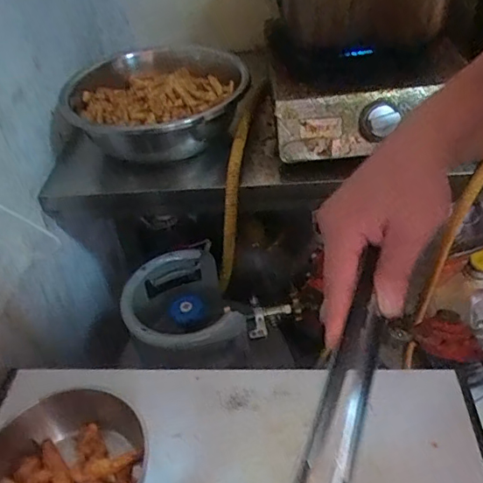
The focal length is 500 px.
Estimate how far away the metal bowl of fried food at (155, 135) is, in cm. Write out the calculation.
Endpoints: (57, 102), (247, 89)
Physical size ≈ 30.4 cm
Size in pixels = √((247 - 57)² + (102 - 89)²) = 190 px
Distance = focal length × physical size / size in pixels = 500 × 30.4 / 190 = 80.0 cm
